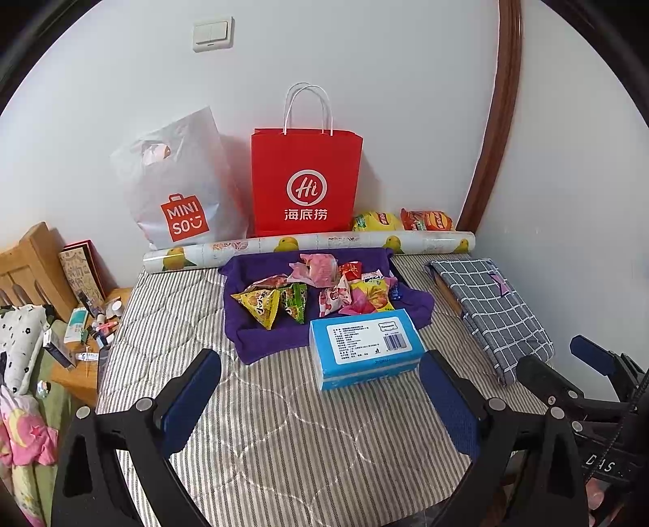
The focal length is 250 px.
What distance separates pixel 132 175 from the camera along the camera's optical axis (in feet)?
1.143

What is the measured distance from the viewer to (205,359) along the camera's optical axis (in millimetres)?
94

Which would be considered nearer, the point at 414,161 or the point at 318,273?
the point at 318,273

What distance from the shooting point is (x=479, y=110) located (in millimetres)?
501

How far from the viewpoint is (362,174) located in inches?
24.21

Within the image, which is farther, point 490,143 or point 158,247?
point 490,143

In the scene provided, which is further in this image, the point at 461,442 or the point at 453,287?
the point at 453,287

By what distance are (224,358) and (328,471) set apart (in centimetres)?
22.7

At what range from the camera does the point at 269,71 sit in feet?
1.277

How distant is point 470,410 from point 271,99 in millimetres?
603

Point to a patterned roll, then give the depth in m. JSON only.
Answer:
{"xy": [308, 245], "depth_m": 0.528}

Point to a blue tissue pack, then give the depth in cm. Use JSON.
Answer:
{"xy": [363, 347], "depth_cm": 32.8}

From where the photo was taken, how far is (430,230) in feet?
2.220

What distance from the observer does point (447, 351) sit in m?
0.396

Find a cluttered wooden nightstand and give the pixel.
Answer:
(93, 328)

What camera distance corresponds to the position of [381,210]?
2.309 ft

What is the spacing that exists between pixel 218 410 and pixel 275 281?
25.4 cm

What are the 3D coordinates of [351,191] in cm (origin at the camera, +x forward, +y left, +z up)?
(52.4, -6.9, 19.9)

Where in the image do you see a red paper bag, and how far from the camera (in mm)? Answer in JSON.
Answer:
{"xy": [306, 183], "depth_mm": 490}

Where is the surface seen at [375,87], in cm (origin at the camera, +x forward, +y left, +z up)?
(45.2, -13.3, 46.4)

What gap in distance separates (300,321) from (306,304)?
50 millimetres

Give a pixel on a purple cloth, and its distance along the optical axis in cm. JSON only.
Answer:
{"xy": [260, 337], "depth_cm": 35.8}

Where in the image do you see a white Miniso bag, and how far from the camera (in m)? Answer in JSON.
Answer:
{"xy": [179, 195], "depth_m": 0.412}
